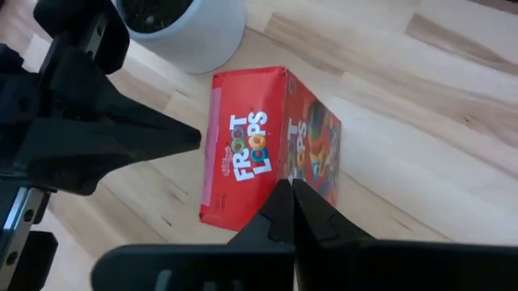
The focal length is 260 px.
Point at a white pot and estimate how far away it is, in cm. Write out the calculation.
Location: (197, 43)
Opposite edges: (157, 54), (245, 17)
Size in the image = sqrt((245 - 157)^2 + (54 - 17)^2) = 95 px
Actual size: about 9.2 cm
Depth = focal length * actual size / size in the image = 260 * 9.2 / 95 = 25.2 cm
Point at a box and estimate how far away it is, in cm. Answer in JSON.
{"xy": [273, 132], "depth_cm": 10.9}
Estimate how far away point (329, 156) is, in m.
0.185
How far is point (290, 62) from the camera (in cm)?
24.4
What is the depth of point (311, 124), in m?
0.144
